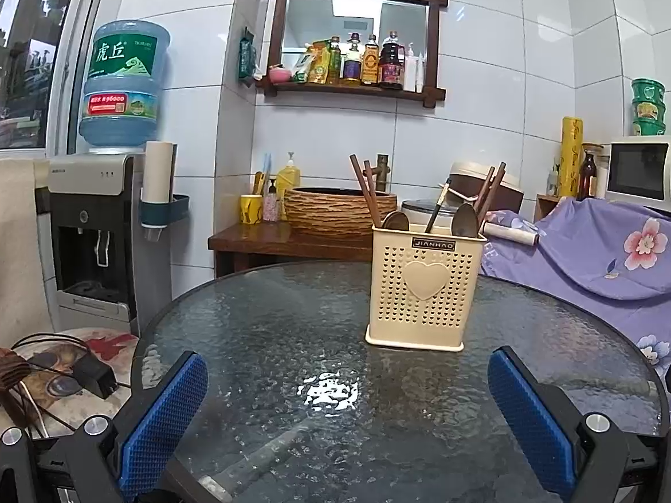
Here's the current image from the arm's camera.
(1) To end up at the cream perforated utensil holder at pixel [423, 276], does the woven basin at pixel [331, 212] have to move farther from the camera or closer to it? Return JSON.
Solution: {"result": "closer"}
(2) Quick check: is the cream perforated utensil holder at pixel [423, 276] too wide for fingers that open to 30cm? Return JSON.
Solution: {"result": false}
